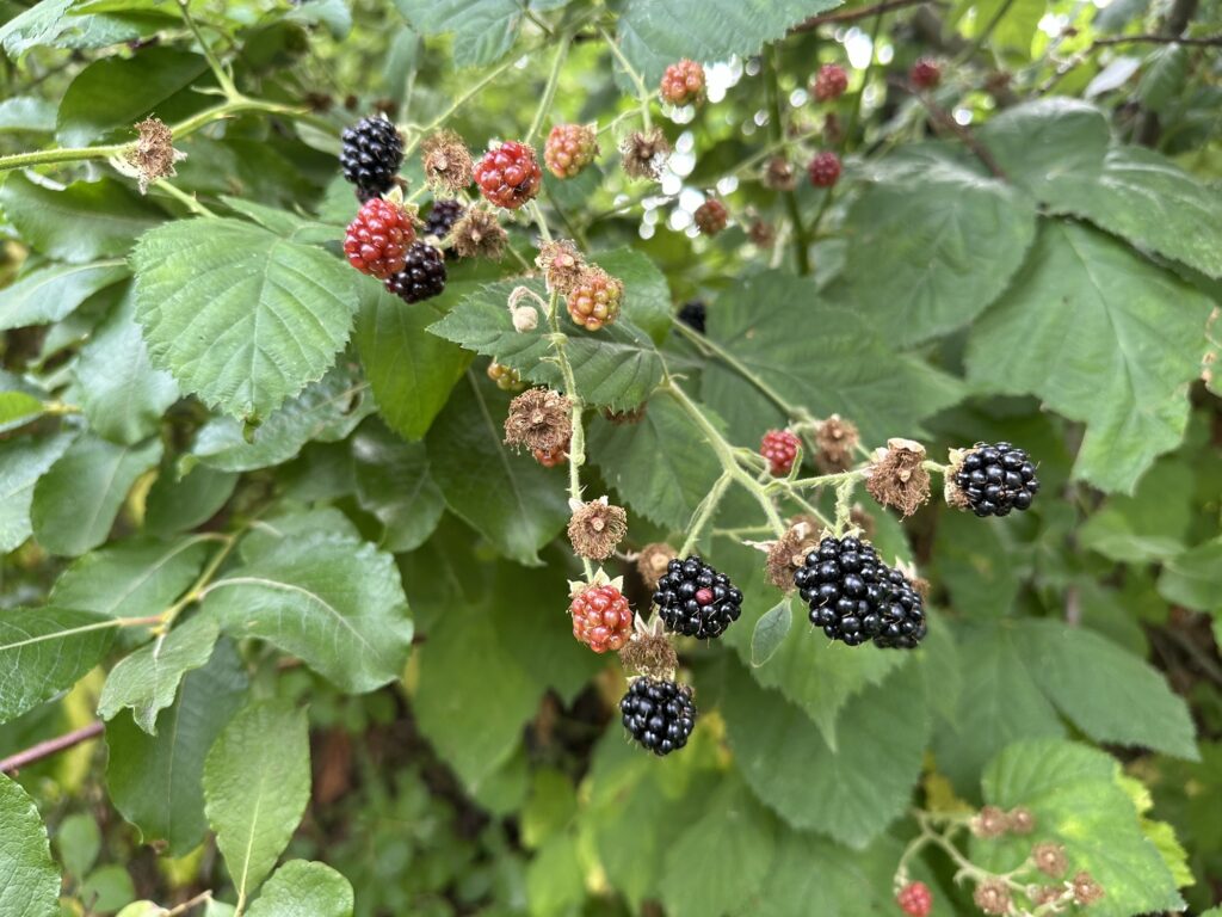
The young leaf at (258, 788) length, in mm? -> 53 millimeters or so.
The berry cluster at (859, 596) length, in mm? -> 30 millimeters or so.
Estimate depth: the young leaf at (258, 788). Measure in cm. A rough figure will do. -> 28 centimeters.
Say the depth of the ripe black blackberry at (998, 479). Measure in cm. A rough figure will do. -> 24 centimeters.
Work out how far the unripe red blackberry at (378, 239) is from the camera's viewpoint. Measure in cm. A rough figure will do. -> I'd say 26 centimeters.
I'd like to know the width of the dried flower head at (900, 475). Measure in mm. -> 14 millimeters
